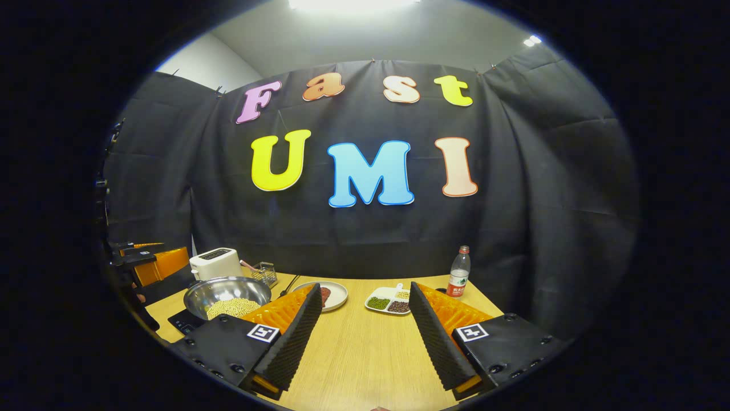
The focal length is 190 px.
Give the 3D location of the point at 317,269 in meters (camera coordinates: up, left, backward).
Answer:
(-0.310, 0.225, -0.777)

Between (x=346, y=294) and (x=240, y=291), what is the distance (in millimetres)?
359

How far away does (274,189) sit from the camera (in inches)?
30.17

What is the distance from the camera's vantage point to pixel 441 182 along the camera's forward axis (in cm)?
73.1

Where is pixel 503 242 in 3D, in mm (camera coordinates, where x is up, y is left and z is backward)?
(-177, -661, -693)

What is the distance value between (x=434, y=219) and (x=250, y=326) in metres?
0.762

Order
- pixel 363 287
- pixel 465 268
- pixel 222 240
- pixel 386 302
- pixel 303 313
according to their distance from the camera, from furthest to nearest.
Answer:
1. pixel 222 240
2. pixel 363 287
3. pixel 386 302
4. pixel 465 268
5. pixel 303 313

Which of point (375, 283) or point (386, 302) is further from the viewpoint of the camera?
point (375, 283)

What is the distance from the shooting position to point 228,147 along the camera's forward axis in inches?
29.61

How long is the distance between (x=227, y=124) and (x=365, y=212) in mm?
1023

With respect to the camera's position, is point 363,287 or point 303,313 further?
point 363,287

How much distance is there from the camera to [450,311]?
0.090 m

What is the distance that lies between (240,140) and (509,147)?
1411 millimetres

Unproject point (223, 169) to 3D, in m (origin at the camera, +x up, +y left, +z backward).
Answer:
(0.251, 0.789, -0.758)

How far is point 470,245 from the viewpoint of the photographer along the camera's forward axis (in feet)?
2.372

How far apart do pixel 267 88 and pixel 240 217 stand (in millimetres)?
912

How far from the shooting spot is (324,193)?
0.765 m

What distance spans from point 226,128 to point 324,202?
83.3cm

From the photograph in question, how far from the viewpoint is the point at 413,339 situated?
0.345m

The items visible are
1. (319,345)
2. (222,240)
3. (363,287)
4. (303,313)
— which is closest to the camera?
(303,313)

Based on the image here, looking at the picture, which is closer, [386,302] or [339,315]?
[339,315]

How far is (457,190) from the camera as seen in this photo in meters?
0.724

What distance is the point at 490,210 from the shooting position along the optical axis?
2.314 ft
